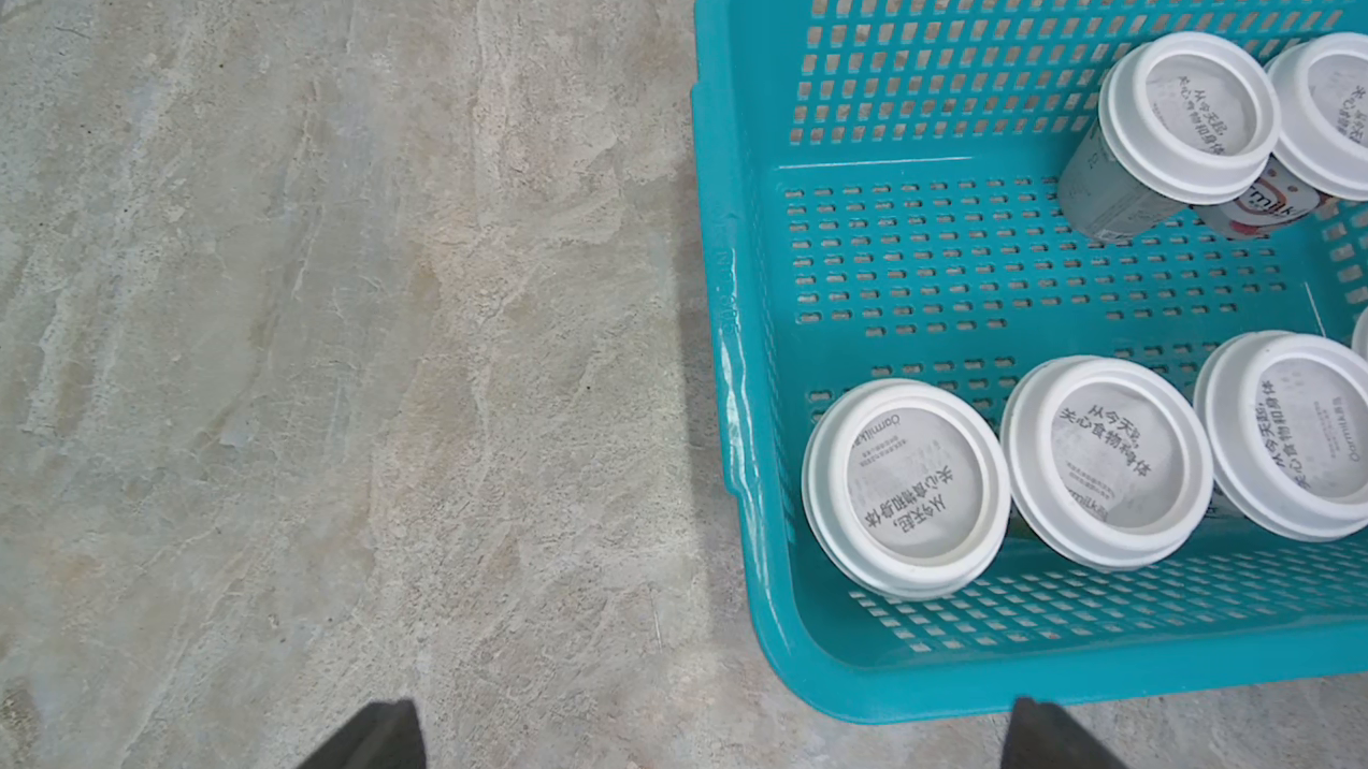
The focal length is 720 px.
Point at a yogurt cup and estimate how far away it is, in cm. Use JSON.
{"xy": [1179, 141], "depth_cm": 28.7}
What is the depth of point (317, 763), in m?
0.079
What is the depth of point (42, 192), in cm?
33.9
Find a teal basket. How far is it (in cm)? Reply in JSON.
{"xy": [907, 64], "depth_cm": 32.3}
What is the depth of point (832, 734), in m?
0.287
